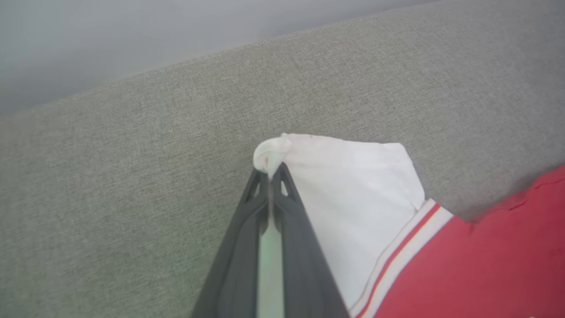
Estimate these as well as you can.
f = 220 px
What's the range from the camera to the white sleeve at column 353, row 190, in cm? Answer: 15.4 centimetres
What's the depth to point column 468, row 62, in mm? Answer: 215 millimetres
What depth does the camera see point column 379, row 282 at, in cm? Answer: 13.7 centimetres
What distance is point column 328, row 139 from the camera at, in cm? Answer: 16.7 centimetres
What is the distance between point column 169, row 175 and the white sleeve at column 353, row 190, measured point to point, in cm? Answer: 13.1 centimetres
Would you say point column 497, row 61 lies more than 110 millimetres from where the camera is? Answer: yes
